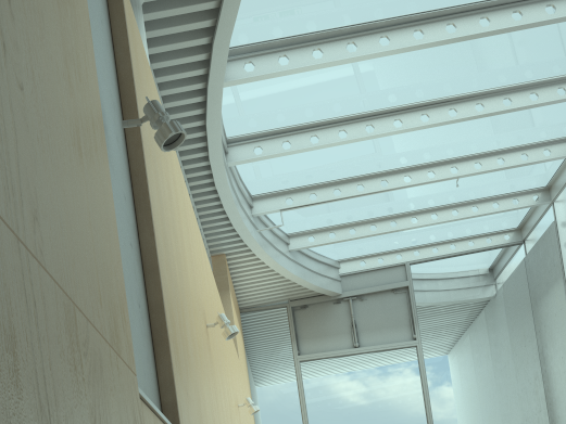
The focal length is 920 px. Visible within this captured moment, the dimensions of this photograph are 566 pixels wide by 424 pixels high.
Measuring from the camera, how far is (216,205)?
1088 cm

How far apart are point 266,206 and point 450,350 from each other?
4.54 meters

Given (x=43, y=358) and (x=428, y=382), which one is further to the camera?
(x=428, y=382)

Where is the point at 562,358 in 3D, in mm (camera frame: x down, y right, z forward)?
(2063, 4148, 13641)

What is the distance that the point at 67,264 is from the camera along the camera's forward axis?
2.20 m

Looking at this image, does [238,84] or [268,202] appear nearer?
[238,84]

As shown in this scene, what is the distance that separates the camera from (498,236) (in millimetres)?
15546

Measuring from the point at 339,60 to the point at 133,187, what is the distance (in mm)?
4885

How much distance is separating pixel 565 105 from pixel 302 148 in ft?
10.6

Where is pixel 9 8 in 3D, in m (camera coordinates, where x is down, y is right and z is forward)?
(-0.38, -0.55, 2.14)

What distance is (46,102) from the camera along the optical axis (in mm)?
2328

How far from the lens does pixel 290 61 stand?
892cm

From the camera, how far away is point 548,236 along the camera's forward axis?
46.2ft

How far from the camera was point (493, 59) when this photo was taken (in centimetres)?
1001

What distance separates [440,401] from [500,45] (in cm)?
655

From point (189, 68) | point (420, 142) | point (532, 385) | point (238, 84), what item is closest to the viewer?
point (189, 68)

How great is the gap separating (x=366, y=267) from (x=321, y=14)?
7246mm

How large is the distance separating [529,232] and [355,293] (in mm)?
2907

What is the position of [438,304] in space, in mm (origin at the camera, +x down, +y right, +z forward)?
(1420, 2500, 15168)

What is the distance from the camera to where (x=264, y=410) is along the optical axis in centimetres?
1457

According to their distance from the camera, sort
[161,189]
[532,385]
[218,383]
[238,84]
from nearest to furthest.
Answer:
[161,189]
[218,383]
[238,84]
[532,385]

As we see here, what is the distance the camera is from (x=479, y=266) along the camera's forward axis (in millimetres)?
15386

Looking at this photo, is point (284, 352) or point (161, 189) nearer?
point (161, 189)
